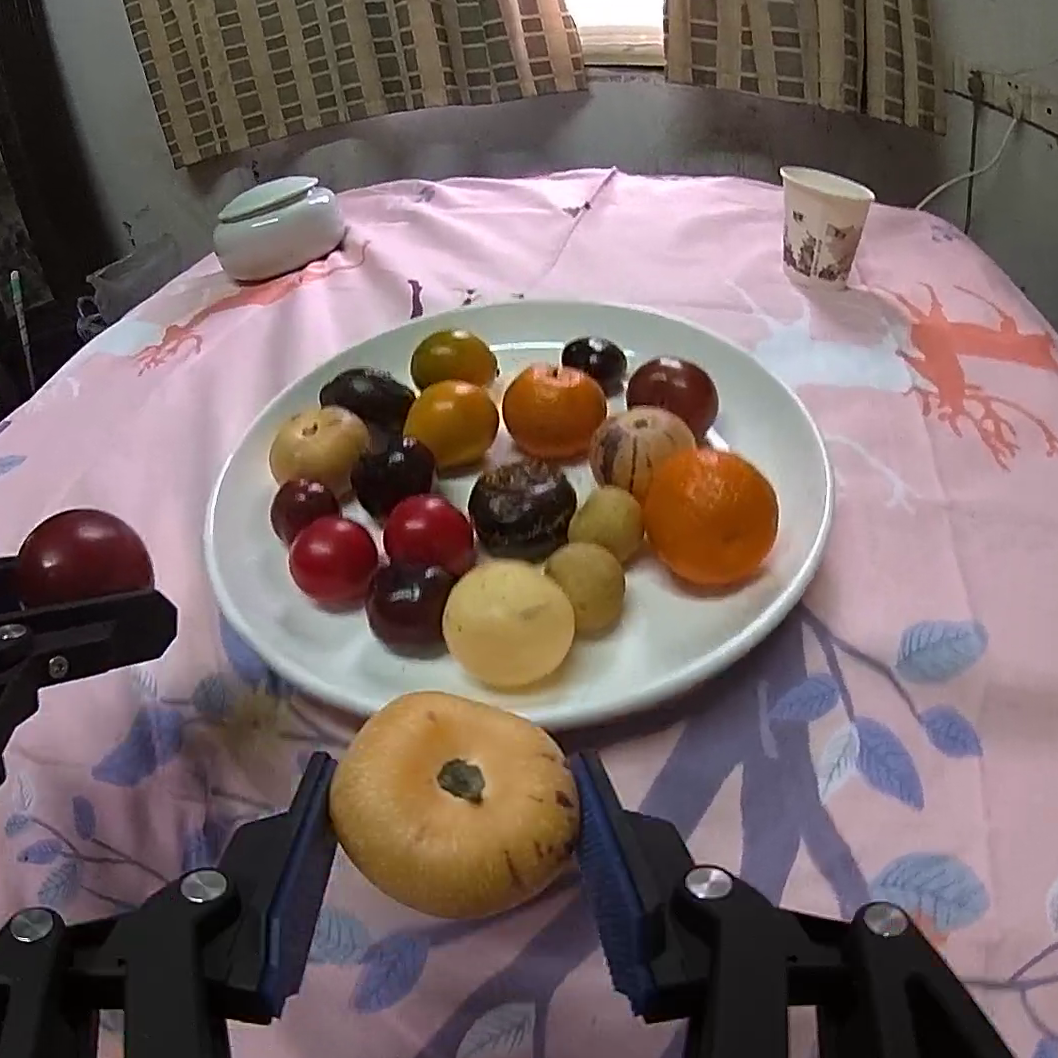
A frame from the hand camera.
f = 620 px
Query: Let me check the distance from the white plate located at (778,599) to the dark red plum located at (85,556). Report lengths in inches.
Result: 7.6 in
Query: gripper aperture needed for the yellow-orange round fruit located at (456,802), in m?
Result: 0.045 m
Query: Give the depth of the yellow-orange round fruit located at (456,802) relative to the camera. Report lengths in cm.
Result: 10.1 cm
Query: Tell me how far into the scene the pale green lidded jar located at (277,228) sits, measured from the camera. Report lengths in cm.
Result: 49.3 cm
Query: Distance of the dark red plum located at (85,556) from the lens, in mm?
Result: 133 mm
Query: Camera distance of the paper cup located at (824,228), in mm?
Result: 310 mm
